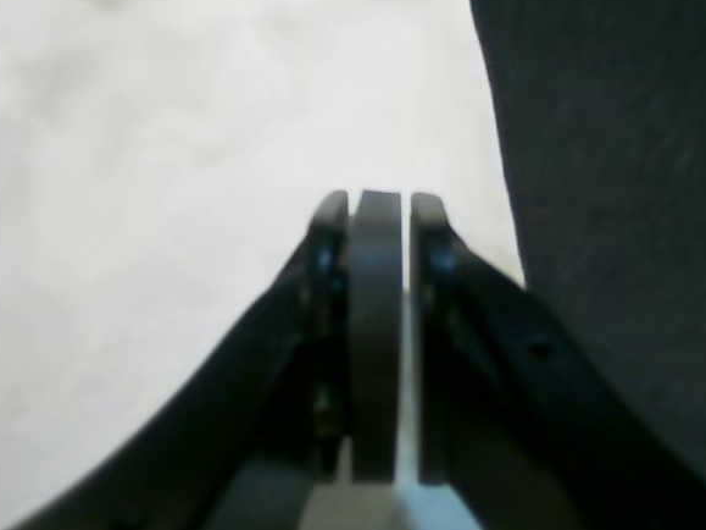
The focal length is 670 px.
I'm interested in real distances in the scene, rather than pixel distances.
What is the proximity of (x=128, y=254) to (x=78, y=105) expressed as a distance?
30mm

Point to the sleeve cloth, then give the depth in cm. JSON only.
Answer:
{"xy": [100, 159], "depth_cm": 13.4}

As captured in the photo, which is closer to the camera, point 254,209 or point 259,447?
point 259,447

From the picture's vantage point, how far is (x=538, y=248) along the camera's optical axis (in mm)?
129

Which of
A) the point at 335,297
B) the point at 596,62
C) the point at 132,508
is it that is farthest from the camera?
the point at 596,62

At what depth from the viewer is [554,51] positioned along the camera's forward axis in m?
0.127

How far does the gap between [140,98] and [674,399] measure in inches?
4.73

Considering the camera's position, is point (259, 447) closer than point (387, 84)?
Yes

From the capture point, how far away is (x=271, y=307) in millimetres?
91

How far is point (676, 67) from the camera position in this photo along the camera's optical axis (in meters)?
0.125

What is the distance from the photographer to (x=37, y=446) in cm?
13.7

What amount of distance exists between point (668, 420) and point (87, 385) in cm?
11.6

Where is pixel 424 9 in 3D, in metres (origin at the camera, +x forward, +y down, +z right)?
(0.128, -0.048, 0.014)

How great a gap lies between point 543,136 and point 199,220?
69 mm

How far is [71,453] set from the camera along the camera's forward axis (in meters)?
0.136

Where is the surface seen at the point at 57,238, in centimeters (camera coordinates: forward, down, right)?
(13.5, -0.5, -5.8)

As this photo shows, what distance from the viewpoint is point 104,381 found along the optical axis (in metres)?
0.136

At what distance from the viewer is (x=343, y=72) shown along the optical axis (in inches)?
5.12
